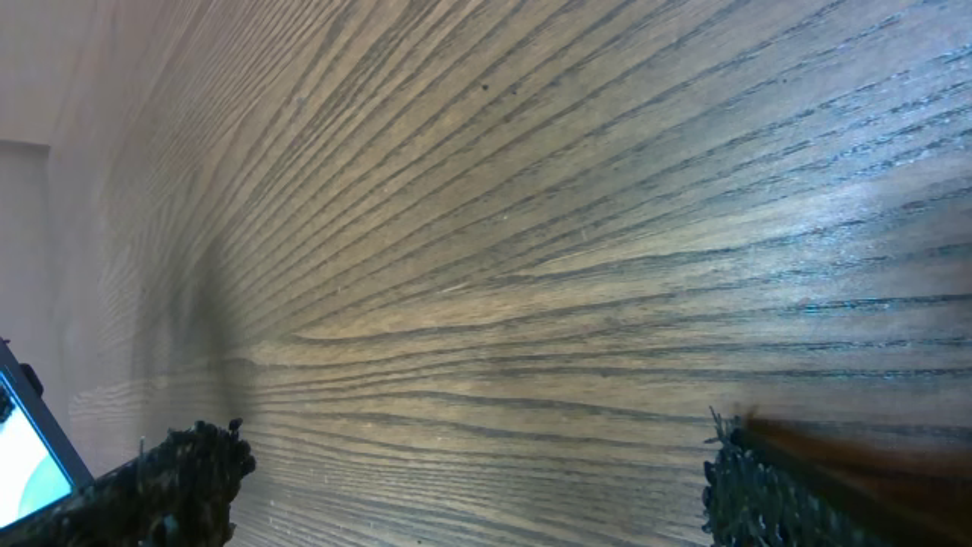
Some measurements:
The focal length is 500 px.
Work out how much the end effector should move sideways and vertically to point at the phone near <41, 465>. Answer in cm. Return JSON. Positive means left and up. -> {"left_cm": 19.0, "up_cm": -9.2}
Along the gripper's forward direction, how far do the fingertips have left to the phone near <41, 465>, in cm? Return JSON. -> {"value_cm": 8.3}
